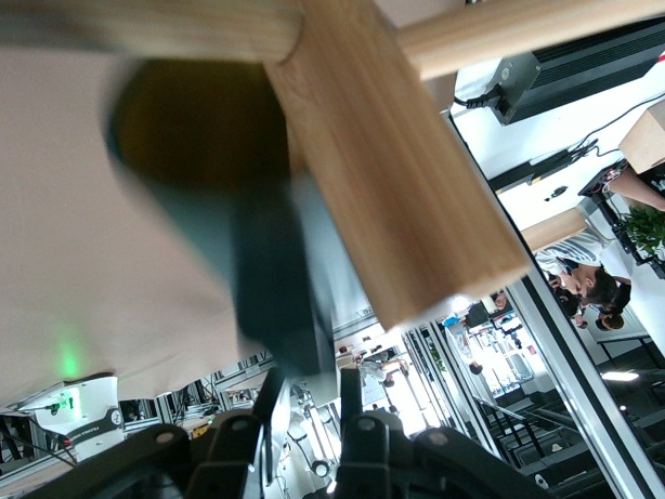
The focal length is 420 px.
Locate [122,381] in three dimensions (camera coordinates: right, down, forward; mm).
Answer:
(-647, 408, 1299)

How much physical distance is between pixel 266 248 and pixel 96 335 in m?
0.880

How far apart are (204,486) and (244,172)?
7.2 centimetres

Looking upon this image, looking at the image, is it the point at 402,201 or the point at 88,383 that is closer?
the point at 402,201

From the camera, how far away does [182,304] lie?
892 millimetres

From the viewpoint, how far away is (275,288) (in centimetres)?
13.0

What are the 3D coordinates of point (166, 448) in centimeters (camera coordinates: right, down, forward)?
(-4.3, 5.1, 10.8)

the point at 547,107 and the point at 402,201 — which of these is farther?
the point at 547,107

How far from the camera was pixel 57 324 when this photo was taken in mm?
733

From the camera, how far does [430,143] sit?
0.062 meters

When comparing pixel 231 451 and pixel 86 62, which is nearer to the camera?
pixel 231 451

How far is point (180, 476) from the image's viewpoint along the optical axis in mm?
108

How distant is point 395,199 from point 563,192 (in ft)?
4.812

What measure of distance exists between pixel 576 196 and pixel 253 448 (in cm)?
164.5

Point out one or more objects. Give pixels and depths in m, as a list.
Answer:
- post (390,181): 0.062 m
- peg (131,25): 0.070 m
- cup (261,278): 0.128 m

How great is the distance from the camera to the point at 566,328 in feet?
1.594

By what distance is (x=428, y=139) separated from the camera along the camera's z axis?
0.062m

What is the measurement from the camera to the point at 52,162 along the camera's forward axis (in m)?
0.400
